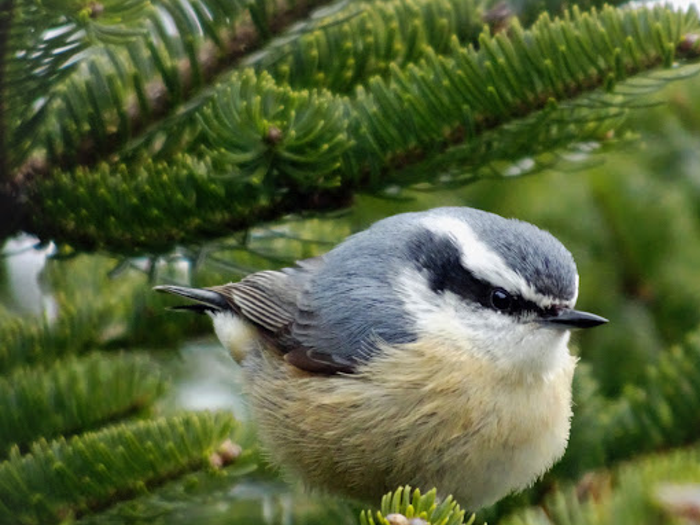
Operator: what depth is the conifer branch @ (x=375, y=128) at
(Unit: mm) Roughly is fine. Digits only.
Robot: 270
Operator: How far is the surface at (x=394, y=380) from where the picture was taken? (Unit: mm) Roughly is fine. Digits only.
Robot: 310
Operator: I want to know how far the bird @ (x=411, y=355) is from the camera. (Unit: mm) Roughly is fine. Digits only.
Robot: 314
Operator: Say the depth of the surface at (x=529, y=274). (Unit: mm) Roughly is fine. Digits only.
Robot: 308
